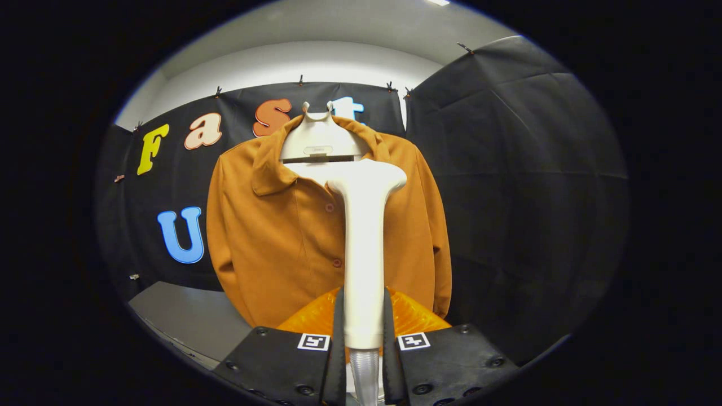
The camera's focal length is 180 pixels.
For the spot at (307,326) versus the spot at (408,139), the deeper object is the spot at (408,139).
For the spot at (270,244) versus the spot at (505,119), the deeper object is the spot at (505,119).
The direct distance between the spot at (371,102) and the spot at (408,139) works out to 35.8 cm.
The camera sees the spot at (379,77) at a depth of 100.2 cm.
